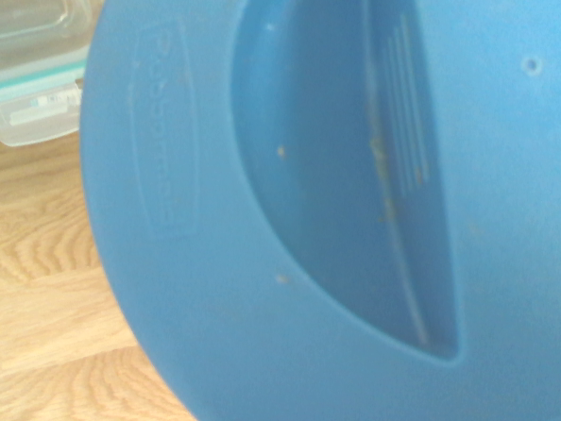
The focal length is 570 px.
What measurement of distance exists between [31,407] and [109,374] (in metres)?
0.044

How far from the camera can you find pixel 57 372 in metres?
0.320

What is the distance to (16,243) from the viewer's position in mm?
335

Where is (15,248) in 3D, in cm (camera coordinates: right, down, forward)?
(-15.4, 2.2, 33.5)

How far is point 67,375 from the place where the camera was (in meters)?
0.320

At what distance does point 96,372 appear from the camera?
32.1 centimetres

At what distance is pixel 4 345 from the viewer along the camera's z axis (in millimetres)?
323

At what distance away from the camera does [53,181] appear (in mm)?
344

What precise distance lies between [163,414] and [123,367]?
34 mm

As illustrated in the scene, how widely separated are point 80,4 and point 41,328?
18.1 cm

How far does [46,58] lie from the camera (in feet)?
0.988

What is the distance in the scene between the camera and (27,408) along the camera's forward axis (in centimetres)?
31.6

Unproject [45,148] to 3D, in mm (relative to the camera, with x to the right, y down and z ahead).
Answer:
(-142, -38, 348)

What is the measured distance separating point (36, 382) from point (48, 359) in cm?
1.4

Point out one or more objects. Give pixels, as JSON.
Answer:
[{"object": "blue lid", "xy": [331, 206]}]
